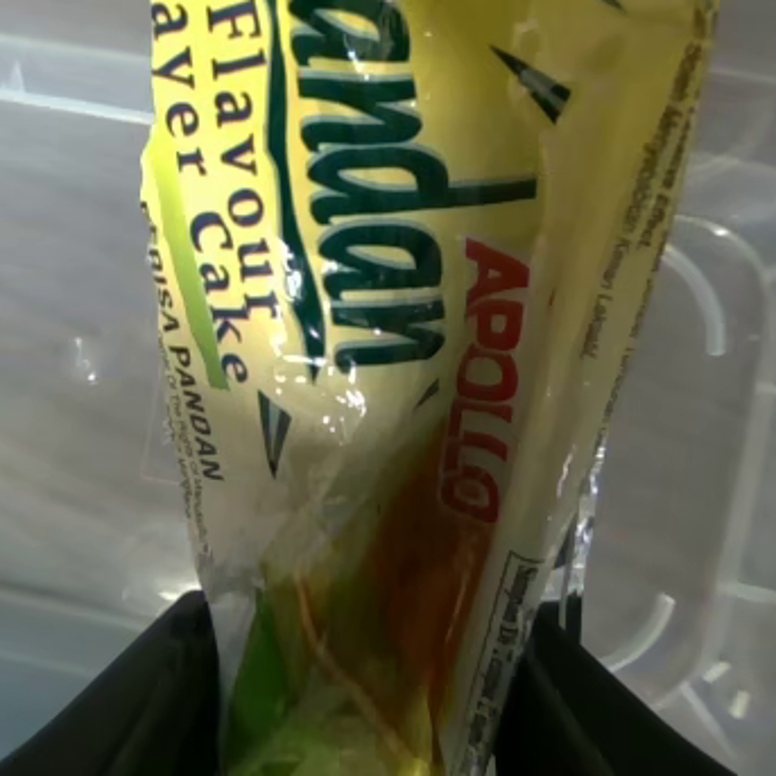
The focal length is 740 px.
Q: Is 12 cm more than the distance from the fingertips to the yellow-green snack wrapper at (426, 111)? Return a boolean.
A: True
